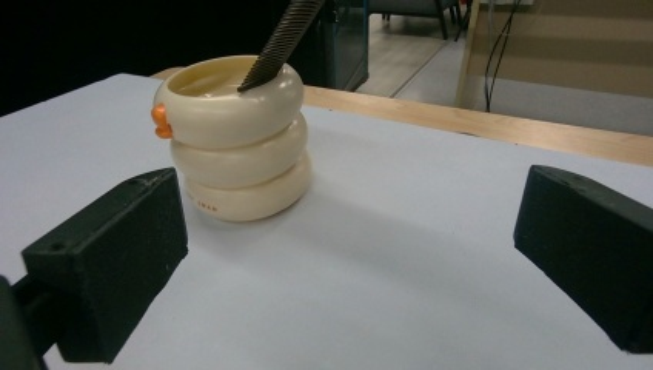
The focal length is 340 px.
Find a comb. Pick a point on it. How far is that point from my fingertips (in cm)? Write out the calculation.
Where the fingertips would meet: pixel (352, 210), depth ≈ 11.2 cm
Comb: pixel (268, 68), depth ≈ 20.7 cm
Forward = object depth - fingertip depth = 20.7 - 11.2 = 9.5 cm
Right of the fingertips ≈ -4.4 cm
Down from the fingertips ≈ -8.1 cm
Distance = √(forward² + right² + down²) = √(9.5² + (-4.4)² + (-8.1)²) = 13.2 cm
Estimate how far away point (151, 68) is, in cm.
127.5
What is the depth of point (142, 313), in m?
0.072
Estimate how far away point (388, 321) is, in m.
0.185
